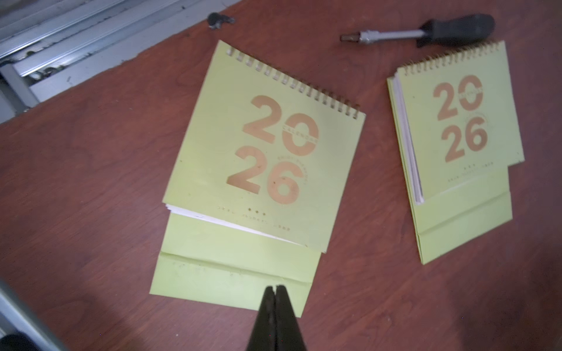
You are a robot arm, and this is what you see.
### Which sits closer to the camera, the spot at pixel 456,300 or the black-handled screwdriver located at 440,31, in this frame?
the black-handled screwdriver located at 440,31

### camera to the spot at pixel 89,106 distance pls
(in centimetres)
roughly 16.0 centimetres

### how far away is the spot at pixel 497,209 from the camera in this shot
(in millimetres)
roughly 268 millimetres

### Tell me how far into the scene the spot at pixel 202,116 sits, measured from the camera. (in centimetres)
roughly 16.0 centimetres

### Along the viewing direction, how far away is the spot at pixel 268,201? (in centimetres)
roughly 17.6 centimetres

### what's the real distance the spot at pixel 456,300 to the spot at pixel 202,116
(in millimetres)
roughly 381 millimetres

